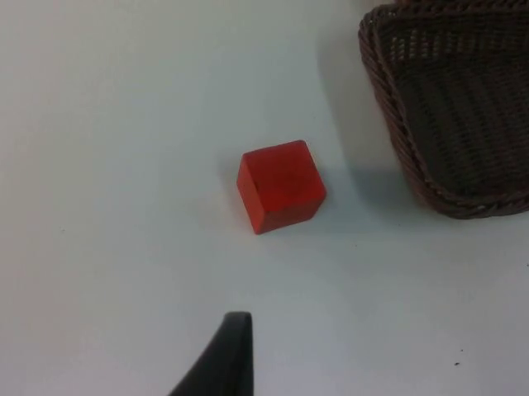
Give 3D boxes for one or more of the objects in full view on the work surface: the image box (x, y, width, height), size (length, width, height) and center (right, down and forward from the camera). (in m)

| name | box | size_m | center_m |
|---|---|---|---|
| red cube | [237, 140, 89, 94] | [0.052, 0.051, 0.049] | [0.010, -0.004, 0.384] |

